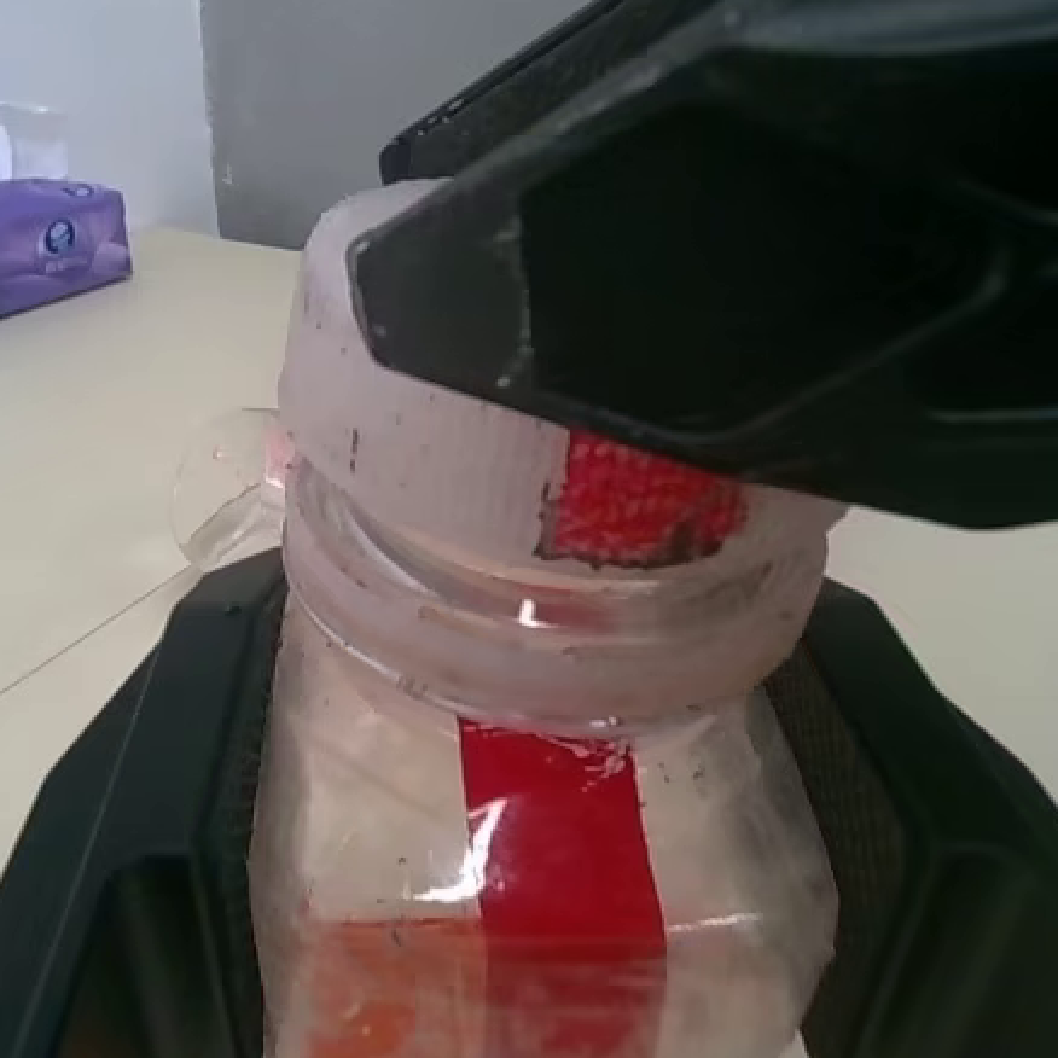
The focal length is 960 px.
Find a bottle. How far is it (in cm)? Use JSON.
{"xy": [539, 870], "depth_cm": 6.1}
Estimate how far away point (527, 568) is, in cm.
5.9
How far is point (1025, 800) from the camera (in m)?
0.06
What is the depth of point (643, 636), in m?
0.06
